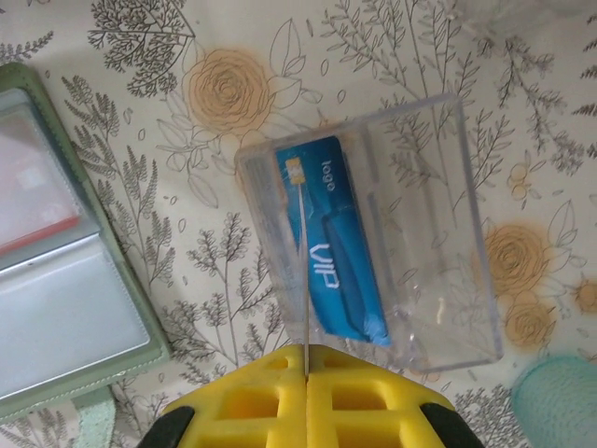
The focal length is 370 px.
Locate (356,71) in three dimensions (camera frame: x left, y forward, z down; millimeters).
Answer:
(-27, 176, -74)

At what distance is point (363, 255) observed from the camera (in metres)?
0.147

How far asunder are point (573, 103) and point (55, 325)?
288 millimetres

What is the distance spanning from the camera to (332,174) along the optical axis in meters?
0.141

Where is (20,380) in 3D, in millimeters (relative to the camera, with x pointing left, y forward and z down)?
(146, 187, 81)

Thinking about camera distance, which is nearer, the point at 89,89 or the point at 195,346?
the point at 89,89

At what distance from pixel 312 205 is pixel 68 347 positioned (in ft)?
0.484

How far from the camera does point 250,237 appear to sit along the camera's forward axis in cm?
18.8

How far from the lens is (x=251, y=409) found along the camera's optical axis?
7.2 cm

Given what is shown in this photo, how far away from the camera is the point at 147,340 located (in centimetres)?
18.9

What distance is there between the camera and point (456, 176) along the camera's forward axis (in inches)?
7.43

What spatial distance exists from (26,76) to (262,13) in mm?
112

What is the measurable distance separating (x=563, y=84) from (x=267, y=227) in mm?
168

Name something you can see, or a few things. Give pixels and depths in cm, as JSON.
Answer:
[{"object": "blue card", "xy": [338, 245], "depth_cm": 14.8}, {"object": "box", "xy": [438, 233], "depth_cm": 19.4}]

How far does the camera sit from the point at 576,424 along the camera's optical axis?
0.545 ft

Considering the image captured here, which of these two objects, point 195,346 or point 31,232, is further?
point 195,346

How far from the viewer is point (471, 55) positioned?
17.8cm
